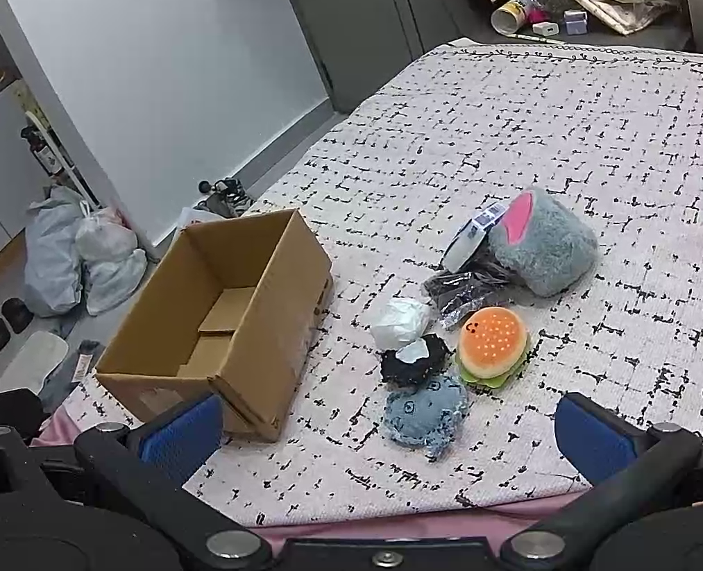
- What's the camera depth reading for the surface at <102, 191> (inches)?
- around 59.8 inches
- Of the two, the surface at <235, 65> and the surface at <393, 325>, which is closest to the camera?
- the surface at <393, 325>
- Give me the range from the camera to the surface at <368, 511>. (in inches)
- around 12.7 inches
- Hey, which is nearer the camera, the surface at <123, 327> or the surface at <442, 431>?
- the surface at <442, 431>
